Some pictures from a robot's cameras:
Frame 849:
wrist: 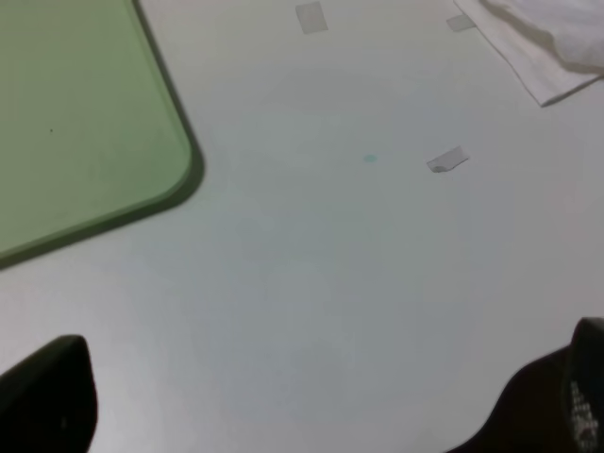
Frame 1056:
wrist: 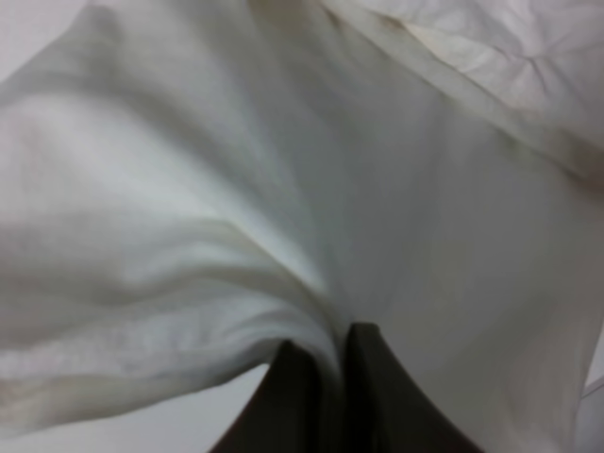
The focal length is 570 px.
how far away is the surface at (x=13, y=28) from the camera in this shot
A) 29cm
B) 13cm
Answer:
A) 29cm
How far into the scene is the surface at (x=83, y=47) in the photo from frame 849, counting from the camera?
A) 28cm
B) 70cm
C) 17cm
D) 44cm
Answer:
D) 44cm
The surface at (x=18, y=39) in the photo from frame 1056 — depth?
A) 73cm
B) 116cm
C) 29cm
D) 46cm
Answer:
C) 29cm
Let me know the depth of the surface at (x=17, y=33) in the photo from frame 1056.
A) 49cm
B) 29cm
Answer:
B) 29cm
